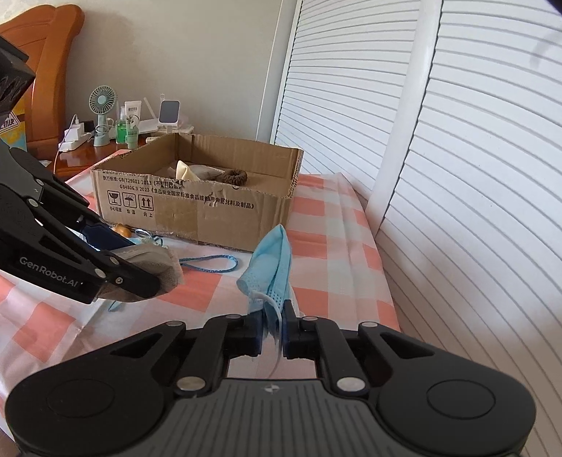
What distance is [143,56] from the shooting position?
31.22 inches

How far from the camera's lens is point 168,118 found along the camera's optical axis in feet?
2.532

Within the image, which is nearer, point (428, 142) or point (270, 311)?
point (270, 311)

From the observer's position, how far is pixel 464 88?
26.4cm

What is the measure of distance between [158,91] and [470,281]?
1129mm

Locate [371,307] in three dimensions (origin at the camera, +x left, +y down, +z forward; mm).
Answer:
(-95, 81, 263)

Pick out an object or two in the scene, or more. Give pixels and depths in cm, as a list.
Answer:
- blue face mask [275,262]: 13.4 cm

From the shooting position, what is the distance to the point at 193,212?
0.287 metres

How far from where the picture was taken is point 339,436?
0.125ft

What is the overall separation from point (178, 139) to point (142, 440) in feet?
1.751

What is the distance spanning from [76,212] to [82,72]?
1043 millimetres

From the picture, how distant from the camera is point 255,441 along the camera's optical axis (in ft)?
0.120

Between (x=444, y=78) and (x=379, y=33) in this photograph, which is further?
(x=379, y=33)

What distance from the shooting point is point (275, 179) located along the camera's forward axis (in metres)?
0.496

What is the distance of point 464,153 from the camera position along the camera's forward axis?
0.931 ft

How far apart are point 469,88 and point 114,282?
428 mm

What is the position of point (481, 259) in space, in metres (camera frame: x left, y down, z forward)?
(-0.246, 0.033, 0.265)

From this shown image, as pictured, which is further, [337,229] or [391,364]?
[337,229]
